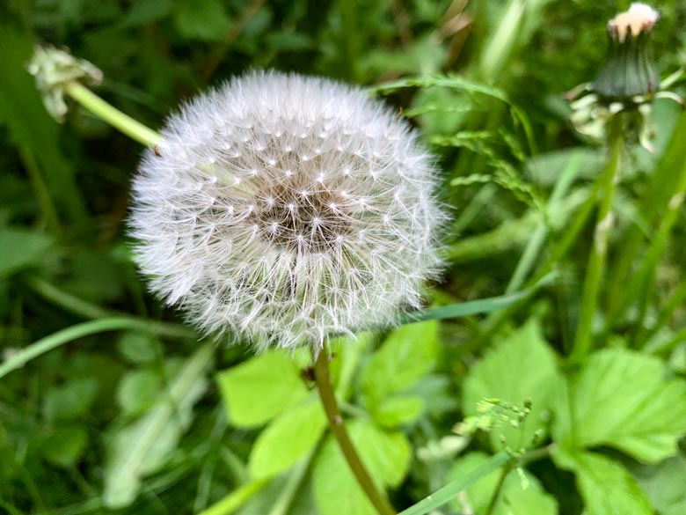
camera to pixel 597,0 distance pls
About 23.3 centimeters

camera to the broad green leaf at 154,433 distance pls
About 22.5 centimeters

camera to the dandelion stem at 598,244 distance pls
About 17.9 centimeters

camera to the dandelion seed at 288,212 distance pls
About 15.1 centimeters

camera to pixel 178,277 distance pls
About 15.0 centimeters

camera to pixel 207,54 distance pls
About 28.0 centimeters

